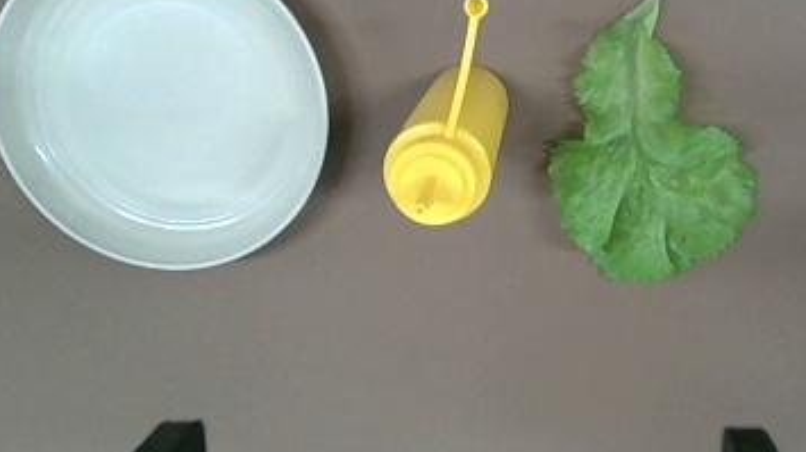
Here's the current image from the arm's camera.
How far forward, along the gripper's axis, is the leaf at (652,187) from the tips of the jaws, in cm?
35.7cm.
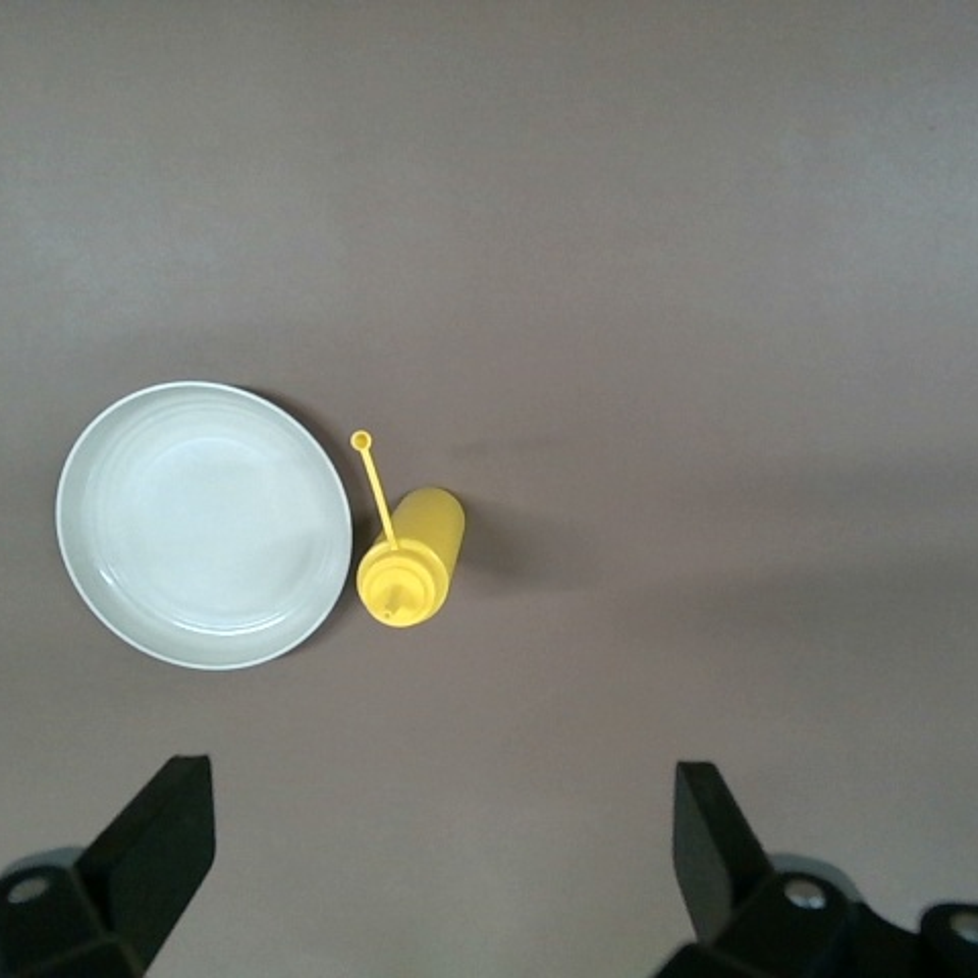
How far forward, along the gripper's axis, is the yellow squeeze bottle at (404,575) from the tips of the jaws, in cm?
23.5cm.
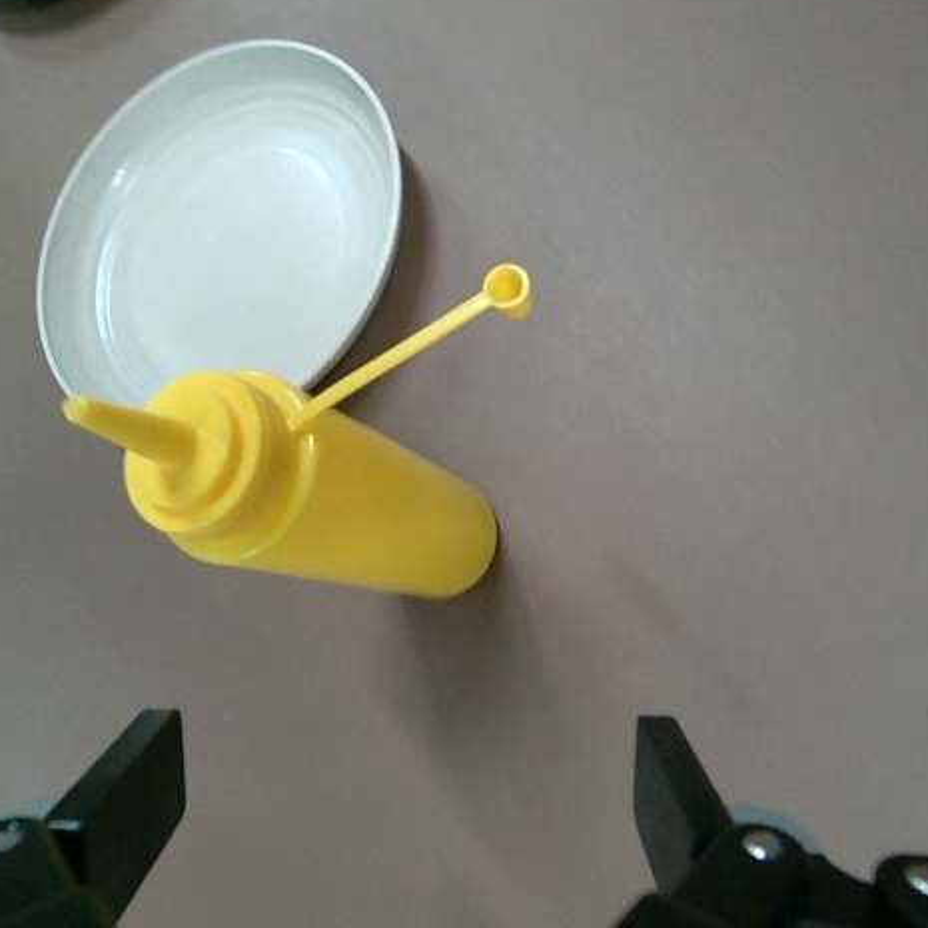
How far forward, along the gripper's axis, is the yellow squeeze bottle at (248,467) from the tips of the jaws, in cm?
0.9cm.
